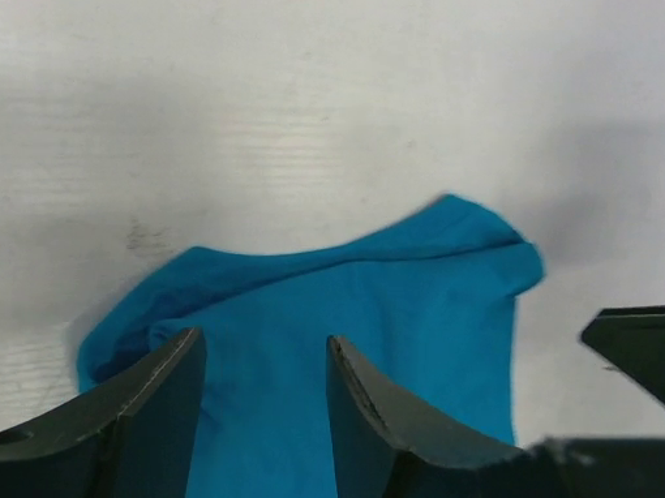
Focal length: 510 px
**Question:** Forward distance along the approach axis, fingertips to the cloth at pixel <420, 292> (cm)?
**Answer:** 8.7 cm

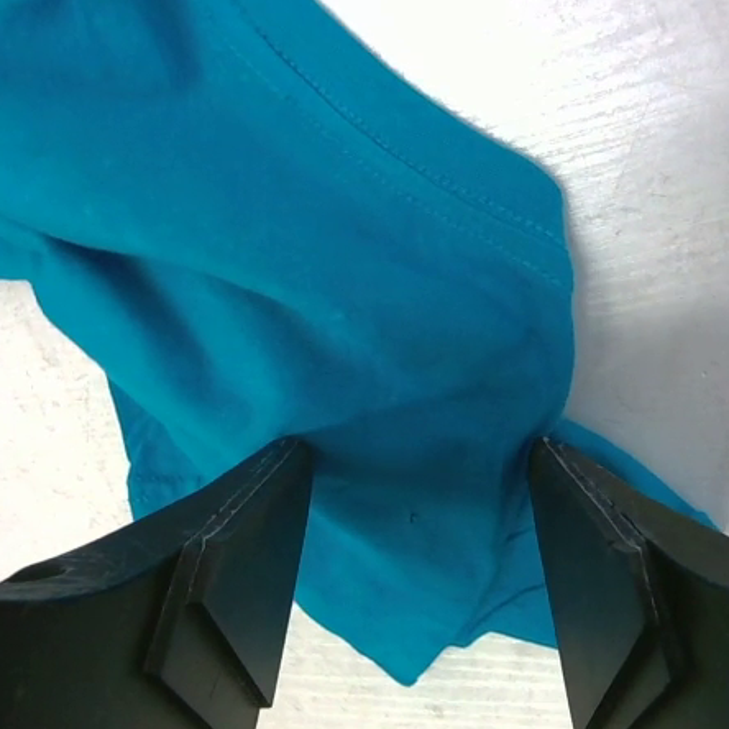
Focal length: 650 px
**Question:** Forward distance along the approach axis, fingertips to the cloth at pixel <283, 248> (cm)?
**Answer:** 3.9 cm

